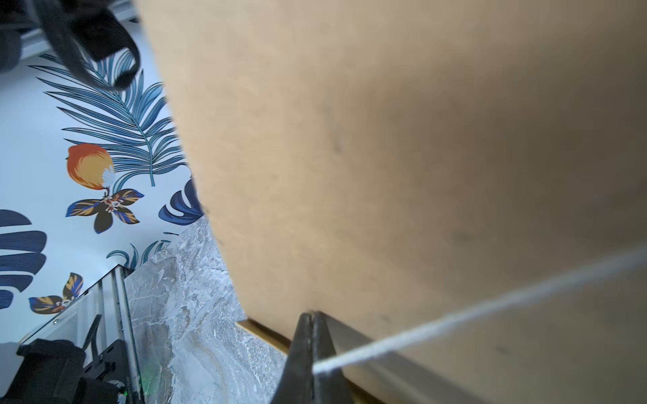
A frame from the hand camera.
Quick check: how far is the point at 66,186 from the point at 81,244?
[A] 12.2cm
[B] 7.1cm
[C] 4.1cm
[D] 21.2cm
[A]
How far apart, point to point, are the point at 407,55 and the point at 61,248?
[A] 193.2cm
[B] 68.7cm
[C] 115.2cm
[D] 324.1cm
[B]
Now find how far the point at 55,147 is from the point at 121,107.
[A] 12.7cm
[B] 59.5cm
[C] 27.5cm
[A]
Looking at this photo, would you say the point at 407,55 is nearer to the camera than the point at 121,107?
[A] Yes
[B] No
[A]
Find the distance between the point at 81,244 and the camera.
[A] 428.9cm
[B] 206.6cm
[C] 48.0cm
[D] 99.5cm
[C]
how far away is the point at 55,147 from the camera in this shot
[A] 40.9cm
[B] 27.7cm
[A]
